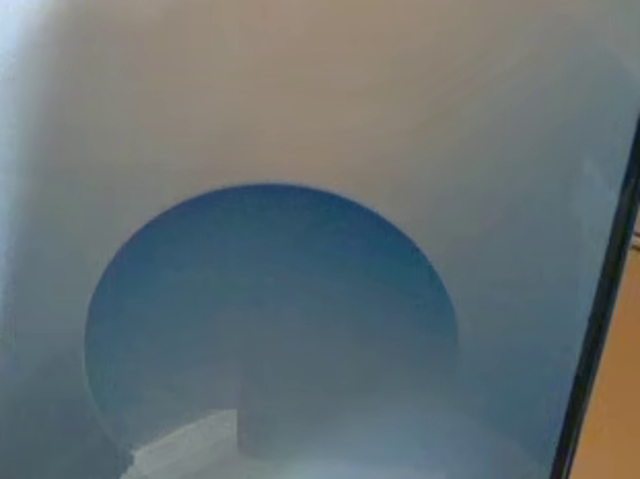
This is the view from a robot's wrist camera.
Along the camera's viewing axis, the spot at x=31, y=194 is 7.1 centimeters out.
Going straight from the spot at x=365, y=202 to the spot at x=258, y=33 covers 2.0 centimeters.
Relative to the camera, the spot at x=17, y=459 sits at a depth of 7.9 centimeters.
